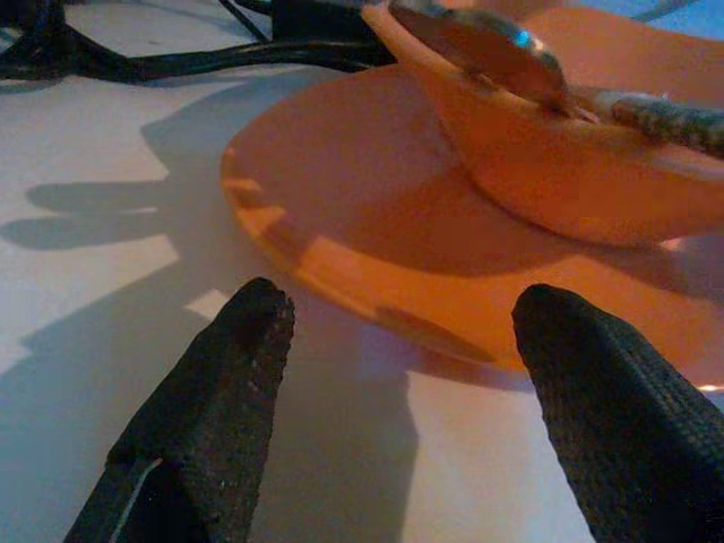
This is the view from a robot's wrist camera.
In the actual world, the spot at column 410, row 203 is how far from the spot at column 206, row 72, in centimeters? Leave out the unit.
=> 15.7
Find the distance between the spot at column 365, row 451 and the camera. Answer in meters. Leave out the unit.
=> 0.108
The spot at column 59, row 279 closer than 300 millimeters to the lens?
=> yes
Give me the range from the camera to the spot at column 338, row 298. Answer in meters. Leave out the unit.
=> 0.119
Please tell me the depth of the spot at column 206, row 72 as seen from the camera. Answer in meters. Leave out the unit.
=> 0.248
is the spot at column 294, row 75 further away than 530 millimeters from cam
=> no
